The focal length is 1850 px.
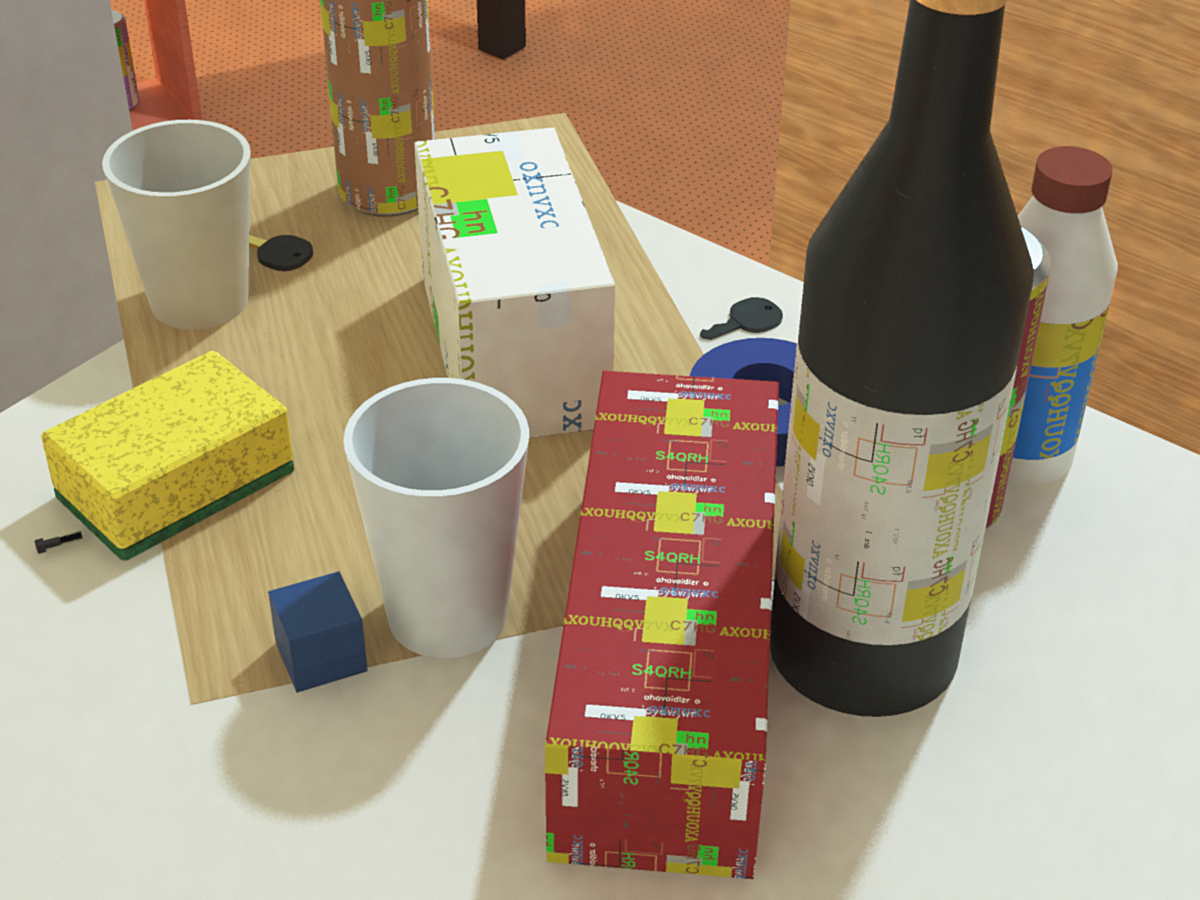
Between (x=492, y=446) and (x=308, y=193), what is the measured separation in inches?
12.74

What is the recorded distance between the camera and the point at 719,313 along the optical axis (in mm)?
914

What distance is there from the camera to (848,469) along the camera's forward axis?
64.0 centimetres

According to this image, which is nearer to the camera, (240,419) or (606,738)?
(606,738)

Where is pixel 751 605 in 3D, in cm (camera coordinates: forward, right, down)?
(66.8, 5.5, 5.6)

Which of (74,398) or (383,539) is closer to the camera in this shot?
(383,539)

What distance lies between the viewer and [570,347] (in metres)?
0.81

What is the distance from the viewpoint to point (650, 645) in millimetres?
652

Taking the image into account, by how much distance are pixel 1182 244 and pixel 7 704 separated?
0.81 metres

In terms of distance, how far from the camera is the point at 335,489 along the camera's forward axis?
2.658 feet

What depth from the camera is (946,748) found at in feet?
2.30

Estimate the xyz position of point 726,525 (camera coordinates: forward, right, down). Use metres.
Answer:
(0.701, 0.048, 0.029)

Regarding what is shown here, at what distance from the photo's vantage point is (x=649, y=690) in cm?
63.6

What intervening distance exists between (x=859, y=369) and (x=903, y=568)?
0.289 feet

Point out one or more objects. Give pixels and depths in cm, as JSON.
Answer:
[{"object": "key", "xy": [747, 318], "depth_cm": 90.6}]

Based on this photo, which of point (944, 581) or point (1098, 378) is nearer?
point (944, 581)

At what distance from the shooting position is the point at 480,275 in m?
0.80

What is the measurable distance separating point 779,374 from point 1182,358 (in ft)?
1.63
